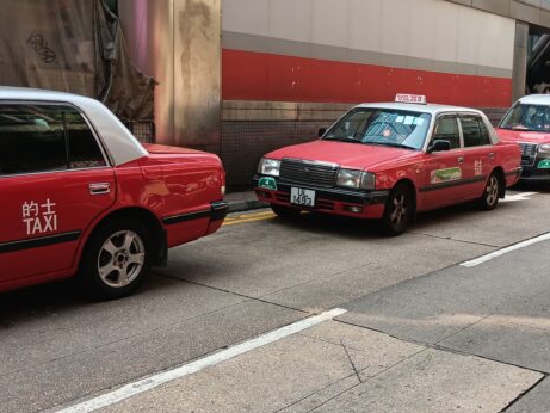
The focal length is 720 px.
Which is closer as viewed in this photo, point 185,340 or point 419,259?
point 185,340

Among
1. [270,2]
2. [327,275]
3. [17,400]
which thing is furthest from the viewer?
[270,2]

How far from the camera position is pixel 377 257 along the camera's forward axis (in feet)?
25.2

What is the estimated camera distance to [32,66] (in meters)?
10.0

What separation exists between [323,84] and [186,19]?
3.93 m

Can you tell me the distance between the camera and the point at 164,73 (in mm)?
11239

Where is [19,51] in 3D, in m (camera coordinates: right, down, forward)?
(-3.39, -2.06, 9.84)

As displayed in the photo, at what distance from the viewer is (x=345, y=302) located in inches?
236

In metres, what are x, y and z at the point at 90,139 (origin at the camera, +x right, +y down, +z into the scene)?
(-1.42, -0.52, 5.69)

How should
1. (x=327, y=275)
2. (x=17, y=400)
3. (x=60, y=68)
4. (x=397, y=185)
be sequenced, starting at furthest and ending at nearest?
(x=60, y=68) > (x=397, y=185) > (x=327, y=275) > (x=17, y=400)

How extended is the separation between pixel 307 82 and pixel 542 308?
9.01 metres

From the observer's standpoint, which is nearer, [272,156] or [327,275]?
[327,275]

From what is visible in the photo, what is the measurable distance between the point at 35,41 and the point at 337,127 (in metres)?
4.27

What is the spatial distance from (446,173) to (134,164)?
16.4 feet

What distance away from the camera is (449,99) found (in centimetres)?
1890

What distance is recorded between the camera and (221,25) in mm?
12093

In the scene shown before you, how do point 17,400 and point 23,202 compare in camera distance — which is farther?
point 23,202

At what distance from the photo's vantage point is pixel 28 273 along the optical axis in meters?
5.25

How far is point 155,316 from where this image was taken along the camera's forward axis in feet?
18.2

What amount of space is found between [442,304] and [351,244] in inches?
96.9

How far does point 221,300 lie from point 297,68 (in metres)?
8.57

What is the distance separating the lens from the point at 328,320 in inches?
217

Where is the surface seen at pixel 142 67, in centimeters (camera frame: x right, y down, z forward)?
(-199, -211, 1106)
